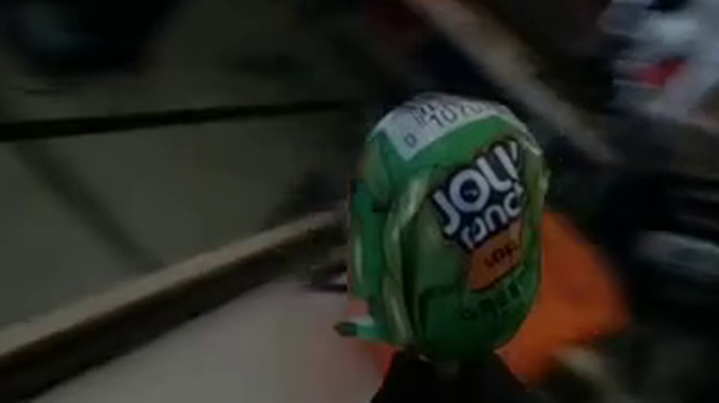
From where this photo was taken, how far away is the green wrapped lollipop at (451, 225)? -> Around 9.5 centimetres
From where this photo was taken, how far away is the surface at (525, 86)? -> Around 286.3 centimetres
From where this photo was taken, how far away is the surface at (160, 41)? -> Around 292.9 centimetres
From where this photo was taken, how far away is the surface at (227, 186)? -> Around 242.5 centimetres
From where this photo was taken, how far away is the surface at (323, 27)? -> Around 383.0 centimetres
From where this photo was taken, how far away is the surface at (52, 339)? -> Around 37.1 centimetres
